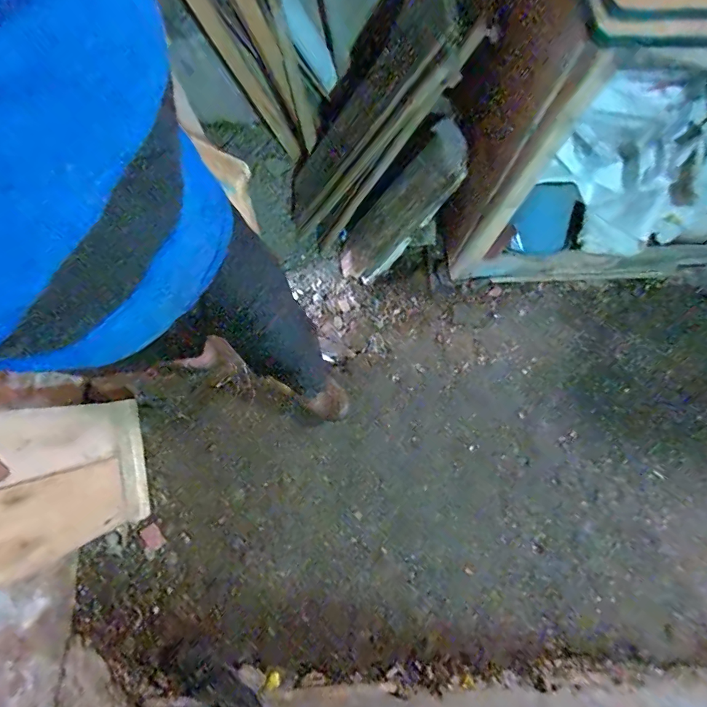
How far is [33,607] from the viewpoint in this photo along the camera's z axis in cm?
93.9

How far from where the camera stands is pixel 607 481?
3.978 ft

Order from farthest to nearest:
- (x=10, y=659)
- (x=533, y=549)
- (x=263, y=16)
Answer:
(x=533, y=549) > (x=263, y=16) > (x=10, y=659)

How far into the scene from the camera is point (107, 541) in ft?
3.670

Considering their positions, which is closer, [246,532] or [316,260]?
[246,532]

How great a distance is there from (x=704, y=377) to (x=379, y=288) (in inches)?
42.53

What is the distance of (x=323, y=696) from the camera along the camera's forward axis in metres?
1.050

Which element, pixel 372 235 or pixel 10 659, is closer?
pixel 10 659

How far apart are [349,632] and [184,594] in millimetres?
461

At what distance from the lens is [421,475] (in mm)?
1220

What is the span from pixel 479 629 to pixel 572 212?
3.988 feet

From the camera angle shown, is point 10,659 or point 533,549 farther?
point 533,549

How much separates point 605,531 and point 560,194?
0.973 m

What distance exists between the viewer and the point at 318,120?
123.0cm

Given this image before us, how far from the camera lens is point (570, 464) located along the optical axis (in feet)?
4.055

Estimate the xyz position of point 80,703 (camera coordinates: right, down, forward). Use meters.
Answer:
(-0.693, 0.886, 1.039)

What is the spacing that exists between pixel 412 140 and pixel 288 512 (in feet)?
3.649

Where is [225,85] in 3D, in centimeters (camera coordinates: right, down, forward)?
(-39.0, -81.6, 124.5)

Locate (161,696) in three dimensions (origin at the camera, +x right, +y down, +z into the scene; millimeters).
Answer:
(-503, 899, 1073)

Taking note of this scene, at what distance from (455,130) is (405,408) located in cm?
76.3

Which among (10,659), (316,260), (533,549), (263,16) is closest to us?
(10,659)

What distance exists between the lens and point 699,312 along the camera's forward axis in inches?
51.83

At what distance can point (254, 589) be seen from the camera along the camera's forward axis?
1119 mm
